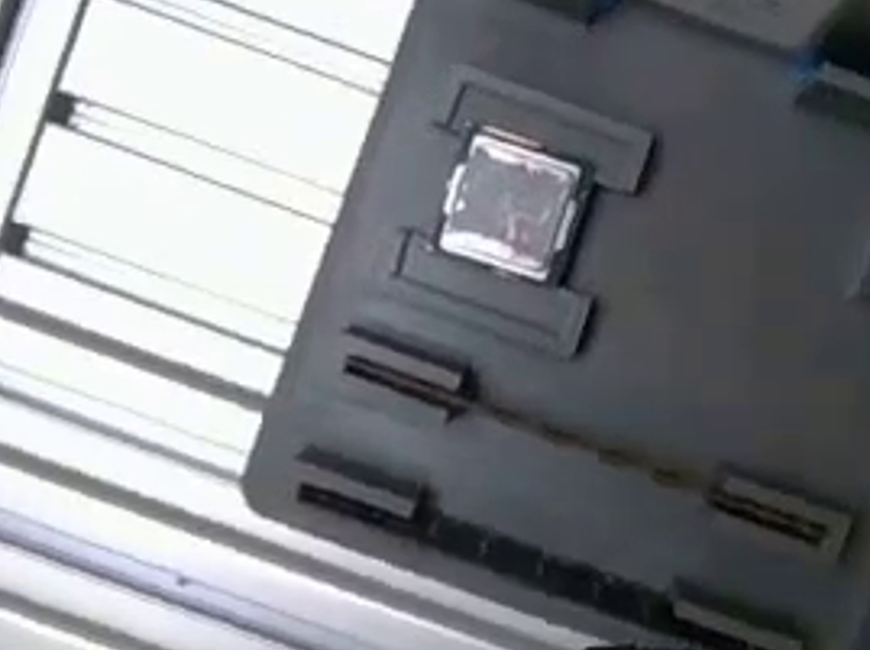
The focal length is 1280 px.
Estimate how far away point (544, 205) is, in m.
0.343
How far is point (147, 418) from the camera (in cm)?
36.5
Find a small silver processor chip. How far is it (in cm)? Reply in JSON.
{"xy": [515, 195], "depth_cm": 34.2}
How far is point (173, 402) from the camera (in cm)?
36.5
